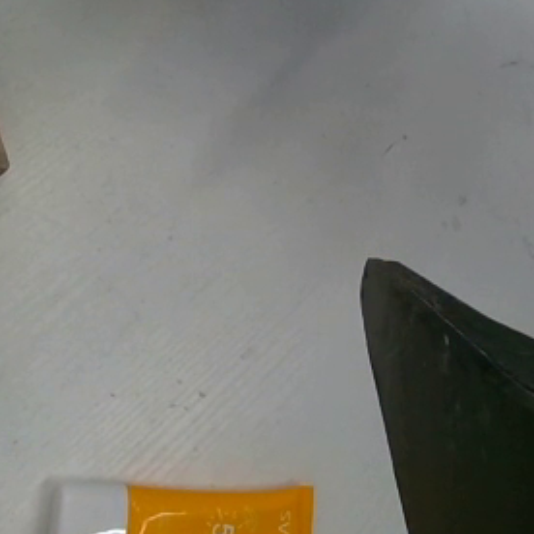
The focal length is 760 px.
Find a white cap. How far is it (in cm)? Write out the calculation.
Location: (91, 507)
Edge pixels: (50, 524), (127, 532)
Size in the image = √((127 - 50)² + (532 - 524)²) = 77 px
Actual size ≈ 3.0 cm
Distance = focal length · actual size / size in the image = 760 · 3.0 / 77 = 29.6 cm
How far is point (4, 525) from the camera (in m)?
0.297
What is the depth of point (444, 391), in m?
0.103
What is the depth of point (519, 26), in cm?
47.7
